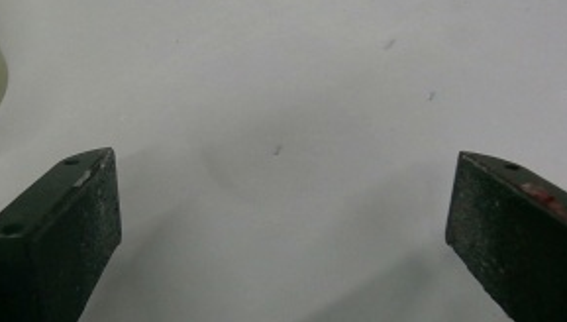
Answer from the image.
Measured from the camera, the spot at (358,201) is 12 cm away.
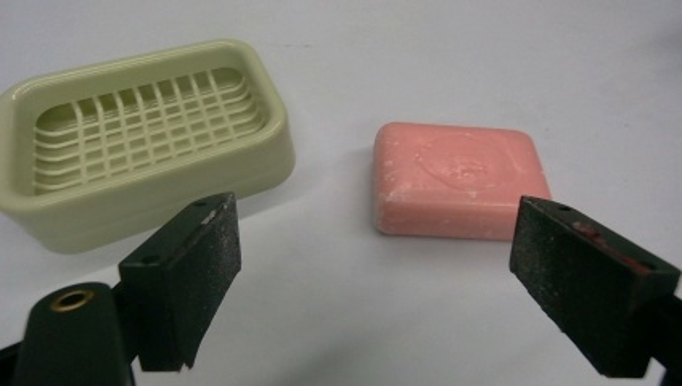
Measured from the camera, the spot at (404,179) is 15 cm away.
